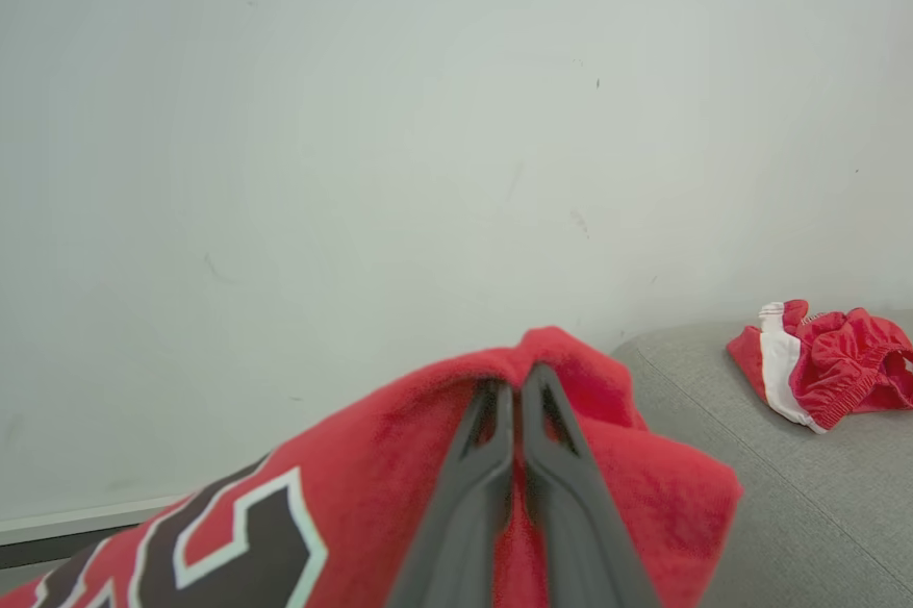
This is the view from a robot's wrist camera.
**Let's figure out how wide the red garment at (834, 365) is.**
Something like 0.176 m.

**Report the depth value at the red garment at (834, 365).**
I'd estimate 0.458 m.

